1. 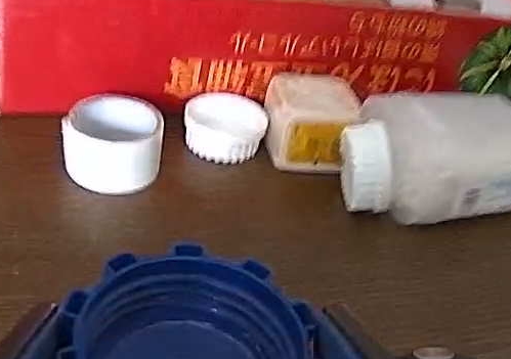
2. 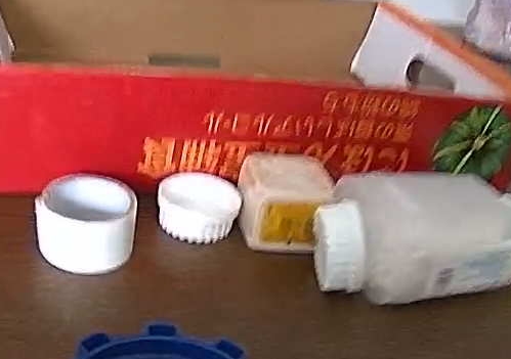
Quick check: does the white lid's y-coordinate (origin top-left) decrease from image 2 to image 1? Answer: yes
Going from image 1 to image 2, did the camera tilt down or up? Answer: up
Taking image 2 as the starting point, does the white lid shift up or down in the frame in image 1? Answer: up
